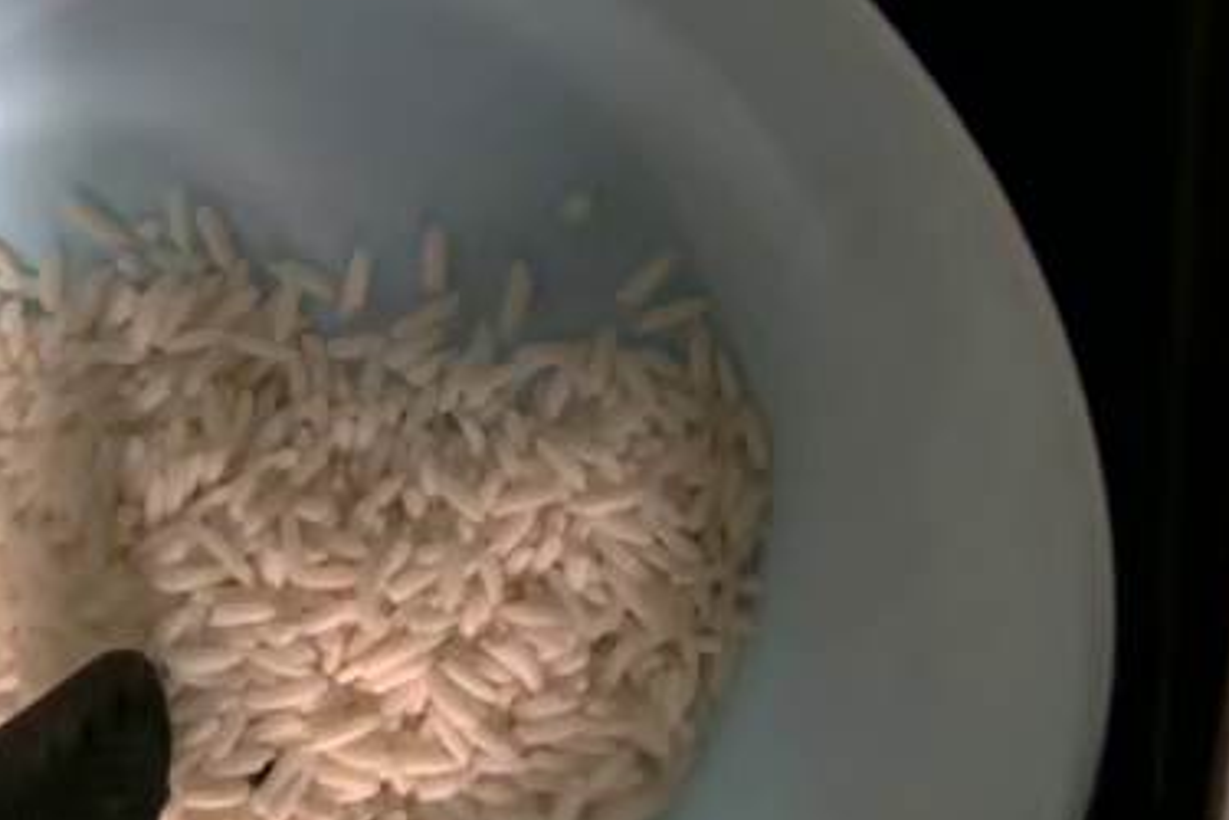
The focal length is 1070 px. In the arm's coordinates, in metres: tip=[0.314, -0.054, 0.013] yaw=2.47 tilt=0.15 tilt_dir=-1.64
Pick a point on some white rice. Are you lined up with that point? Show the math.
White rice: at (414, 559)
Spot straight below the gripper: (510, 688)
Offset right in the picture ≈ -0.009 m
Offset up in the picture ≈ 0.011 m
Picture right, in the arm's axes = (cos(yaw), sin(yaw)) = (cos(2.47), sin(2.47)) = (-0.783, 0.622)
Picture up, in the arm's axes = (-sin(yaw), cos(yaw)) = (-0.622, -0.783)
Move = offset right × picture right + offset up × picture up = -0.009 × (-0.783, 0.622) + 0.011 × (-0.622, -0.783) = (0.000, -0.014) m
Target = tip + move = (0.314, -0.054) + (0.000, -0.014) = (0.314, -0.068) m
Length of the move = √(0.000² + (-0.014)²) = 0.014 m
Lined up (within 0.02 m)? 0.014 < 0.02, so yes
